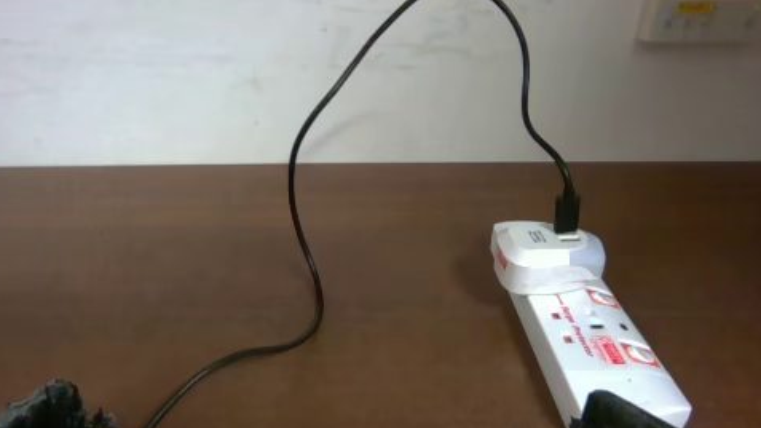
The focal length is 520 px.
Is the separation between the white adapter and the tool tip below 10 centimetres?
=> No.
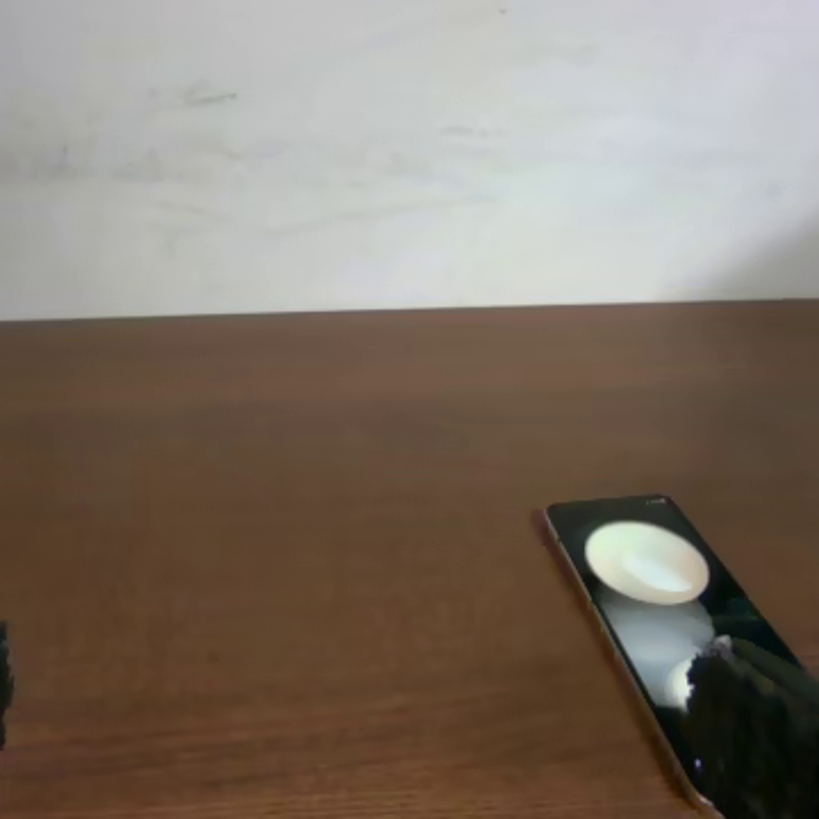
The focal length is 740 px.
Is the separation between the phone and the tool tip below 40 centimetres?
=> Yes.
